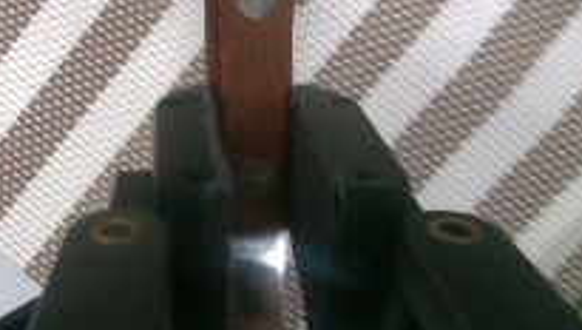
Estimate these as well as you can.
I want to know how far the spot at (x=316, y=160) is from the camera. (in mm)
92
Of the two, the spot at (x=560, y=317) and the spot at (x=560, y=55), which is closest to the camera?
spot at (x=560, y=317)
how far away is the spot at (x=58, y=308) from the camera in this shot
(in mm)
62
